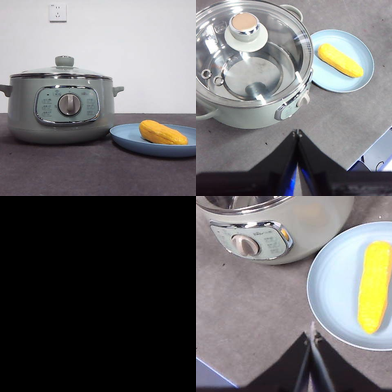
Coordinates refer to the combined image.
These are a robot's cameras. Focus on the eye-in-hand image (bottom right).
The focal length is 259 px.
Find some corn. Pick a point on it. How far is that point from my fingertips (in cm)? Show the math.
Where the fingertips would meet: at (311, 337), depth ≈ 13.4 cm
Corn: at (376, 287), depth ≈ 33.6 cm
Forward = object depth − fingertip depth = 33.6 − 13.4 = 20.2 cm
Right of the fingertips ≈ 8.4 cm
Down from the fingertips ≈ -2.5 cm
Total distance = √(forward² + right² + down²) = √(20.2² + 8.4² + (-2.5)²) = 22.0 cm
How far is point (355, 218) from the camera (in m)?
0.449
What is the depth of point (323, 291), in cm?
38.9
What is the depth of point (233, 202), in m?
0.446
